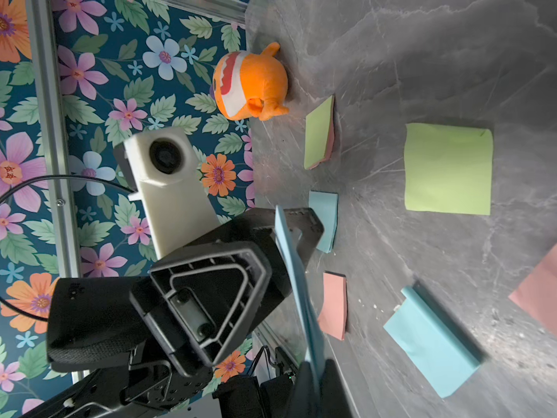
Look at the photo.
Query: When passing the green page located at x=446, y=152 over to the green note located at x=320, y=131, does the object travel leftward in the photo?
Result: Yes.
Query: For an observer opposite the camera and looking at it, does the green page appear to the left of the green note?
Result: Yes.
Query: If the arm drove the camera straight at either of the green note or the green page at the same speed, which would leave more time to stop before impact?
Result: The green note.
